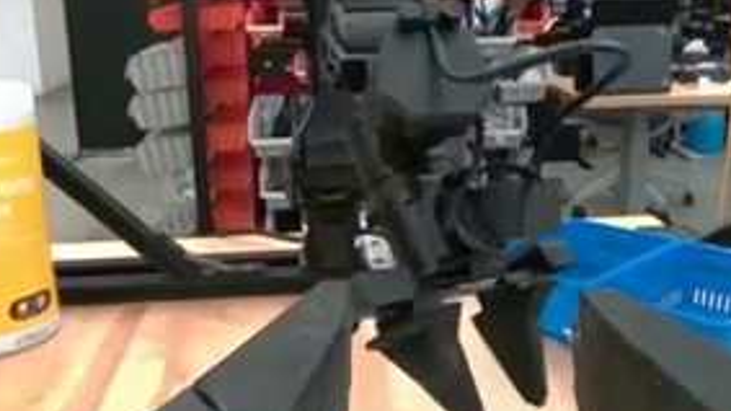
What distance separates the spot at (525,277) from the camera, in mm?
497 mm
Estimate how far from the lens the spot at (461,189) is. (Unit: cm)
46.8 cm
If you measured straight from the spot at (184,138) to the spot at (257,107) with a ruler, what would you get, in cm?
26.8 cm
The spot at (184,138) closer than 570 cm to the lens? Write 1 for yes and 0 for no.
1
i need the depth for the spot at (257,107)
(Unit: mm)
2626 mm
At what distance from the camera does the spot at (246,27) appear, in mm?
2574 mm
